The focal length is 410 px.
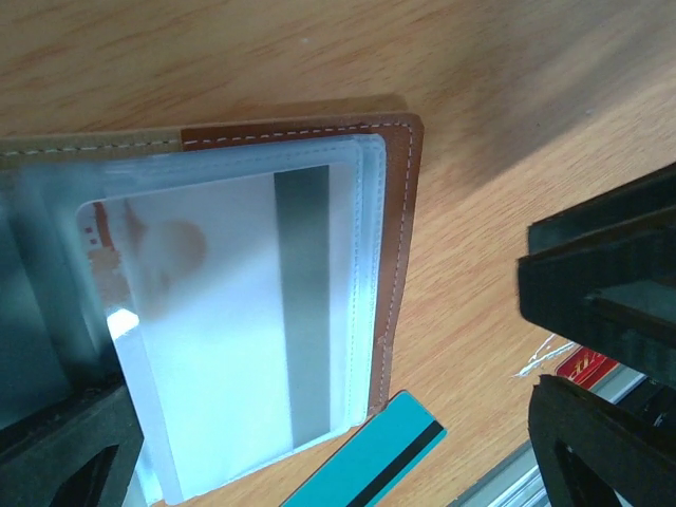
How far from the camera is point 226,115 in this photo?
0.085m

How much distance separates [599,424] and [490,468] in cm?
20.2

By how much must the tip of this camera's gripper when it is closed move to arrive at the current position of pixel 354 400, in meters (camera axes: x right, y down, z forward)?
(0.006, 0.014, 0.035)

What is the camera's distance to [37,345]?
8.2 cm

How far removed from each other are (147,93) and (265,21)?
0.088ft

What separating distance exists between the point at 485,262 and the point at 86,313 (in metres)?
0.124

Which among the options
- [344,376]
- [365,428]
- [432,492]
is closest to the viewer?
[344,376]

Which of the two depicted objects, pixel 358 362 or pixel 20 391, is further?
pixel 358 362

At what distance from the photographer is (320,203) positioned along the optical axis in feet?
0.305

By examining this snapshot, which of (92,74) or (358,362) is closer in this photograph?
(92,74)

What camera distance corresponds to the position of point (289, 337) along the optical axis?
0.104m

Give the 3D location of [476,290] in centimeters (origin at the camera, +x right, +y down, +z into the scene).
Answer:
(5.3, 1.5, 15.4)

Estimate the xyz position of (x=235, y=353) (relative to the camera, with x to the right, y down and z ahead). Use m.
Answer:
(-0.024, 0.024, 0.098)

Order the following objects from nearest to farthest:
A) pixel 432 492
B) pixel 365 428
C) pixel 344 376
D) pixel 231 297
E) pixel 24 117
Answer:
1. pixel 24 117
2. pixel 231 297
3. pixel 344 376
4. pixel 365 428
5. pixel 432 492

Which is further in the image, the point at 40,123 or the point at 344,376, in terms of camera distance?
the point at 344,376

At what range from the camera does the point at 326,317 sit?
10.8 centimetres

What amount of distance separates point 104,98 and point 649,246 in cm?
10.3

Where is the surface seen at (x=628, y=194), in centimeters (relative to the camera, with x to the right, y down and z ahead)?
(7.0, -1.3, 9.7)

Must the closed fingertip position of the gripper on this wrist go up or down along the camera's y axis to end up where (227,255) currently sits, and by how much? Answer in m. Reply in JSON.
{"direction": "up", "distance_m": 0.033}

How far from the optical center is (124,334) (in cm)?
8.3

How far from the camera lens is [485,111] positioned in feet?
0.387

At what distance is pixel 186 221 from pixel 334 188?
3.3cm

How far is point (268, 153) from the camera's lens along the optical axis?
0.273 feet

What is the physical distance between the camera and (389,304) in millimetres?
133

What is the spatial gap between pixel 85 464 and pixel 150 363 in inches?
0.83

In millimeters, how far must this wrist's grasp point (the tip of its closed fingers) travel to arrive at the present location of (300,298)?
25

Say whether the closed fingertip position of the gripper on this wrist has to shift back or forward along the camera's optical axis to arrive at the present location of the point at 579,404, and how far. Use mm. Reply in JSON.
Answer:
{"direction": "back", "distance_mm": 19}
